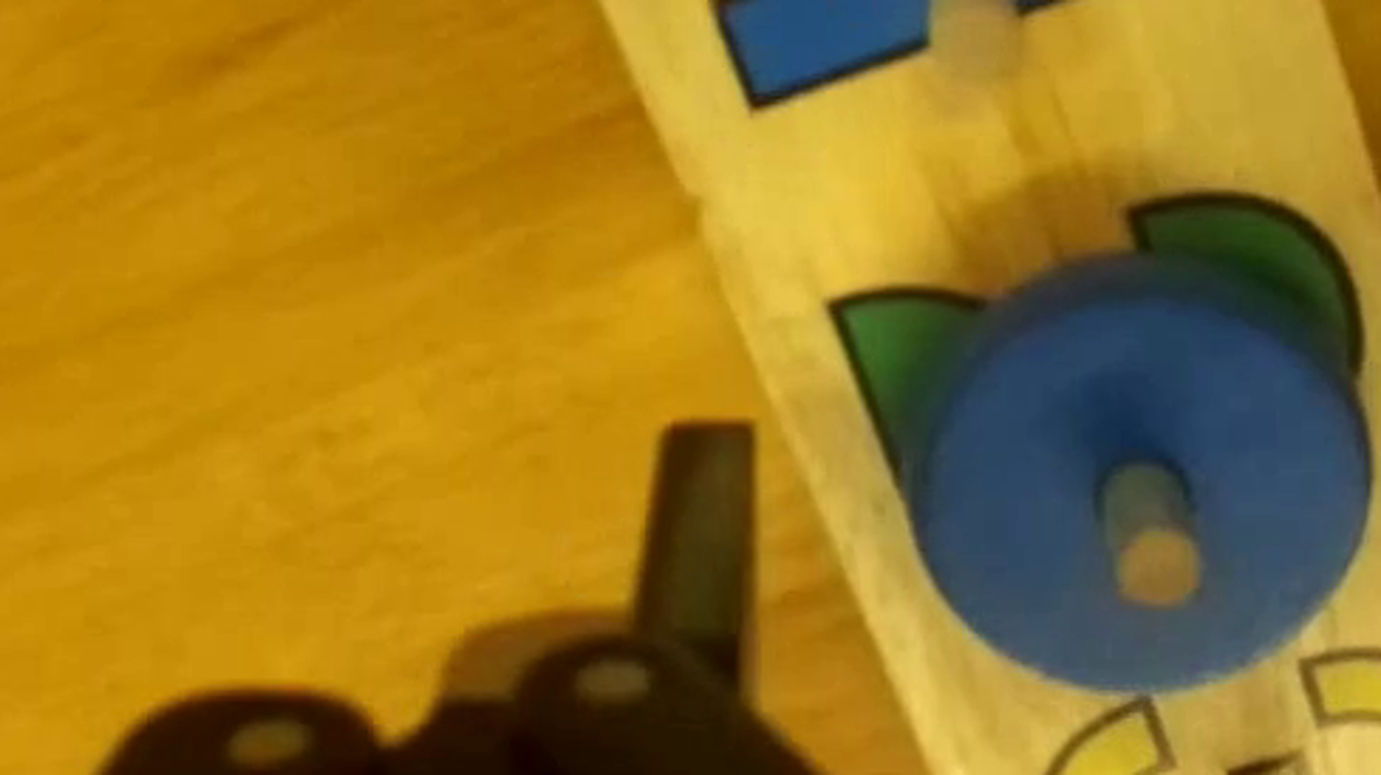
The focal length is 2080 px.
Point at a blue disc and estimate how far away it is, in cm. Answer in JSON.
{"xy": [1133, 360], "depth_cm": 17.0}
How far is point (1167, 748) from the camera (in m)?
0.20
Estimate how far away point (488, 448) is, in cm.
19.5
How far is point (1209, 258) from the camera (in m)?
0.18
